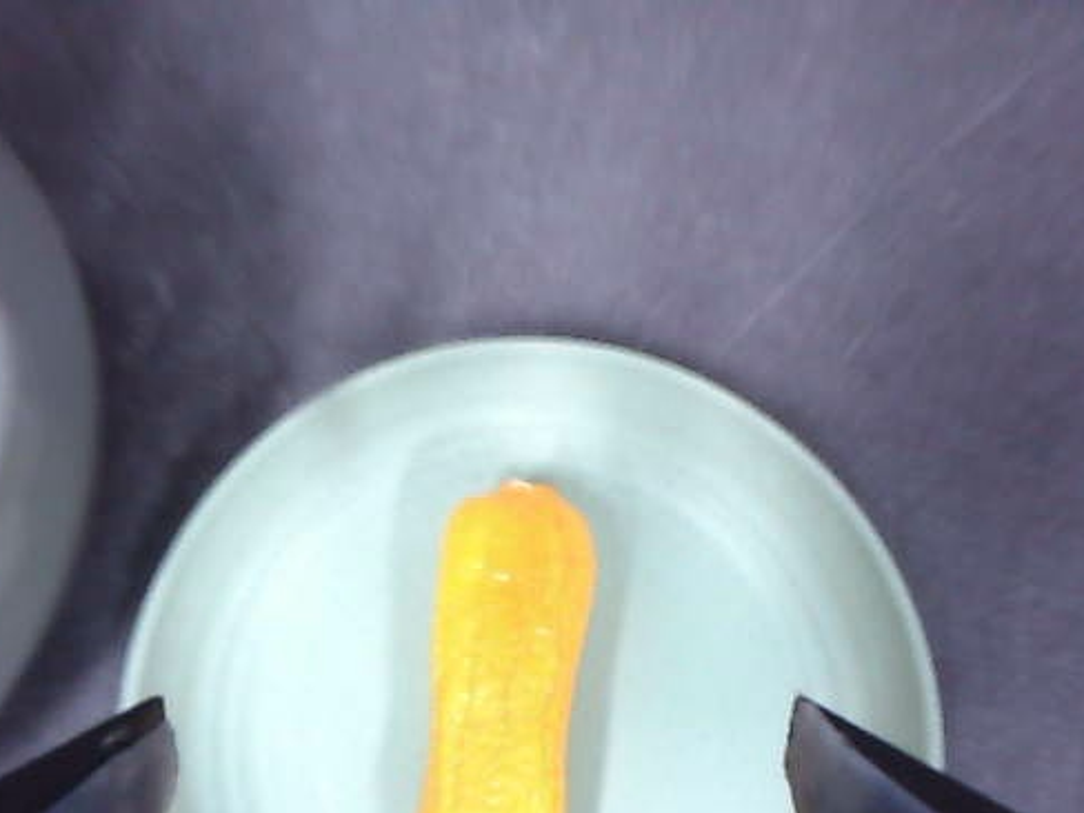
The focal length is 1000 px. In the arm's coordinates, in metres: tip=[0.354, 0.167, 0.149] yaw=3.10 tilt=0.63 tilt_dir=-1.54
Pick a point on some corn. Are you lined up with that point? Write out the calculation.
Corn: pixel (503, 734)
Spot straight below the gripper: (498, 752)
Gap right in the picture: about 0.001 m
Gap up in the picture: about 0.004 m
Picture right, in the arm's axes = (cos(yaw), sin(yaw)) = (cos(3.10), sin(3.10)) = (-0.999, 0.042)
Picture up, in the arm's axes = (-sin(yaw), cos(yaw)) = (-0.042, -0.999)
Move = gap right * picture right + gap up * picture up = 0.001 * (-0.999, 0.042) + 0.004 * (-0.042, -0.999) = (-0.001, -0.004) m
New position = tip + move = (0.354, 0.167) + (-0.001, -0.004) = (0.353, 0.163) m
Length of the move = sqrt((-0.001)^2 + (-0.004)^2) = 0.004 m
Lined up (within 0.02 m)? 0.004 < 0.02, so yes
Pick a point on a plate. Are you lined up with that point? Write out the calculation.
Plate: pixel (751, 580)
Spot straight below the gripper: (498, 752)
Gap right in the picture: about 0.066 m
Gap up in the picture: about 0.046 m
Picture right, in the arm's axes = (cos(yaw), sin(yaw)) = (cos(3.10), sin(3.10)) = (-0.999, 0.042)
Picture up, in the arm's axes = (-sin(yaw), cos(yaw)) = (-0.042, -0.999)
Move = gap right * picture right + gap up * picture up = 0.066 * (-0.999, 0.042) + 0.046 * (-0.042, -0.999) = (-0.068, -0.043) m
New position = tip + move = (0.354, 0.167) + (-0.068, -0.043) = (0.286, 0.124) m
Length of the move = sqrt((-0.068)^2 + (-0.043)^2) = 0.080 m
Lined up (within 0.02 m)? 0.080 >= 0.02, so no
